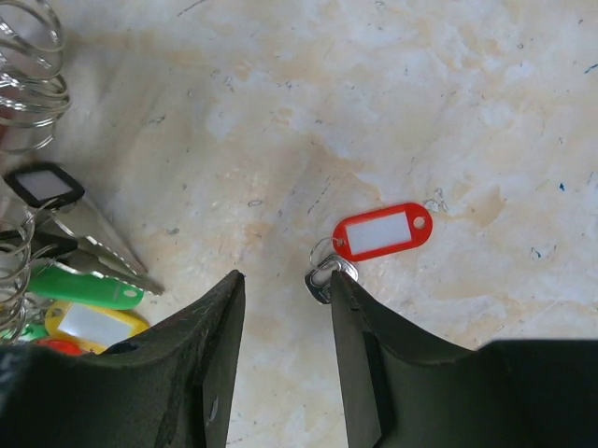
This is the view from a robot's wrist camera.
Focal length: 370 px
object width the red-tagged key near x=393, y=229: 2 cm
approx. length of the red-tagged key near x=393, y=229: 5 cm
